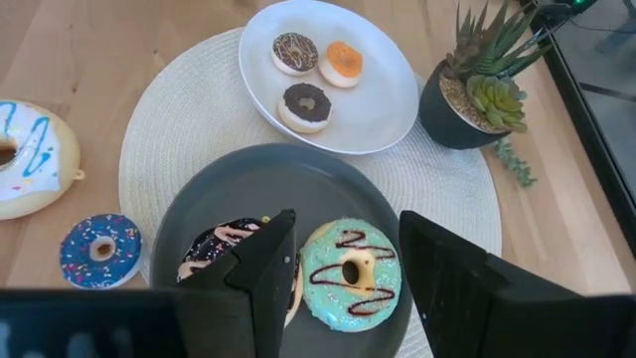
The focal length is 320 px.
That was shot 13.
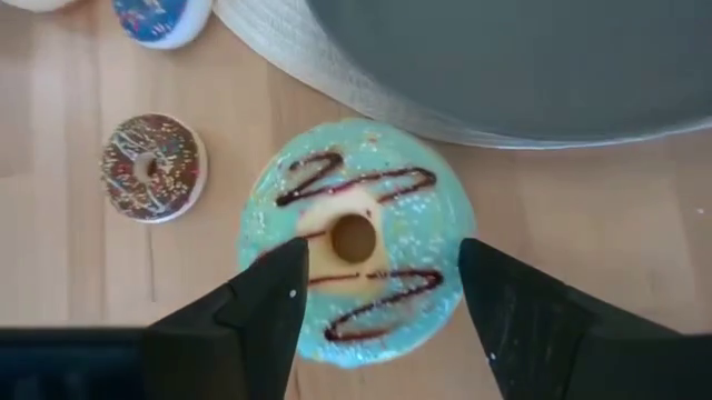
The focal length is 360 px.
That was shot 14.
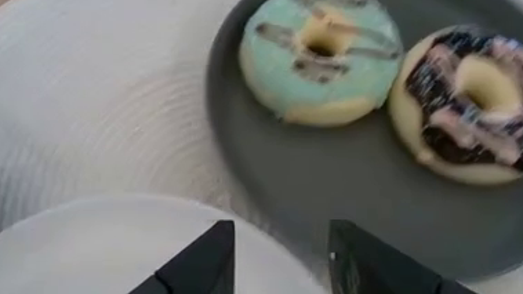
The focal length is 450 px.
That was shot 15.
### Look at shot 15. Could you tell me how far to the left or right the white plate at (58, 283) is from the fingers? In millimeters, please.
Left: 85mm

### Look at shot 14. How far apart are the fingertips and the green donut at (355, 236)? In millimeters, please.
14mm

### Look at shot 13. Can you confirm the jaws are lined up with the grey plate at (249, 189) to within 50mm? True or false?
False

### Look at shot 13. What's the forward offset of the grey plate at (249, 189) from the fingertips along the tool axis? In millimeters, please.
146mm

